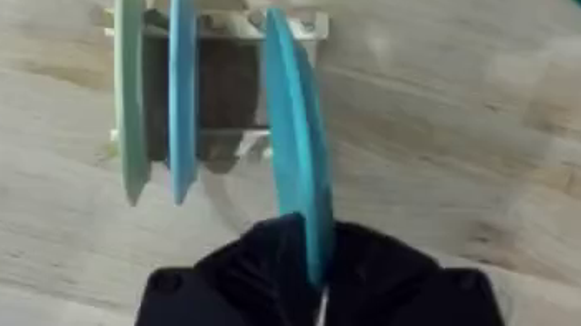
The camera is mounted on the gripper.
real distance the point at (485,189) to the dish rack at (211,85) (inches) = 7.2
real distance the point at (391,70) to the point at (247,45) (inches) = 3.4
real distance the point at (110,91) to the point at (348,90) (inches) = 5.6
